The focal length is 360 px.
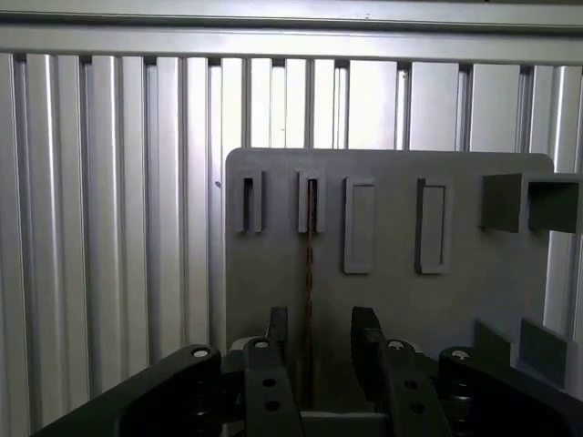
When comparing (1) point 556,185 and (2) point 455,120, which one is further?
(2) point 455,120

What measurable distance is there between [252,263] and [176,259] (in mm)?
51

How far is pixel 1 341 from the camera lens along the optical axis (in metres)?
0.233

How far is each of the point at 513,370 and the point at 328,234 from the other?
0.135 metres

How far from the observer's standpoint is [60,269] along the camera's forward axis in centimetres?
23.0

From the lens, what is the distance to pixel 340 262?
22.5cm

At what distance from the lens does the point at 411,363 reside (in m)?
0.098

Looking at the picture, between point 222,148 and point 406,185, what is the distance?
117 millimetres

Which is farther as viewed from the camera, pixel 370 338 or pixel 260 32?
pixel 260 32

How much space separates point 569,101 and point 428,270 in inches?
5.63

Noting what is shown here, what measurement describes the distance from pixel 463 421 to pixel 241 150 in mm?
173

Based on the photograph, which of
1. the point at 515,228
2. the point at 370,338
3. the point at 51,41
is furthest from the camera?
the point at 51,41

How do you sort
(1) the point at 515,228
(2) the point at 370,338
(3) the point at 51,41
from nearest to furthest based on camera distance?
(2) the point at 370,338 < (1) the point at 515,228 < (3) the point at 51,41

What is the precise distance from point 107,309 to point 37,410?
8.5 cm

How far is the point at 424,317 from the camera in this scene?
0.754 feet

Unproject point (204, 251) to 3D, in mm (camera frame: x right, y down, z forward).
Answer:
(-56, 19, 231)

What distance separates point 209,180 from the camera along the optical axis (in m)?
0.228

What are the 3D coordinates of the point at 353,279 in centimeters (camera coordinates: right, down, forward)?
(3.9, 3.6, 22.6)

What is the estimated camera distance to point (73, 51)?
0.721 feet

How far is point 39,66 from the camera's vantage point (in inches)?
8.65

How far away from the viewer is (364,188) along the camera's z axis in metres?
0.216

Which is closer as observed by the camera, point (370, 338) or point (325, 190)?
point (370, 338)

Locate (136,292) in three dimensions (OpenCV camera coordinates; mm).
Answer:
(-101, 46, 233)
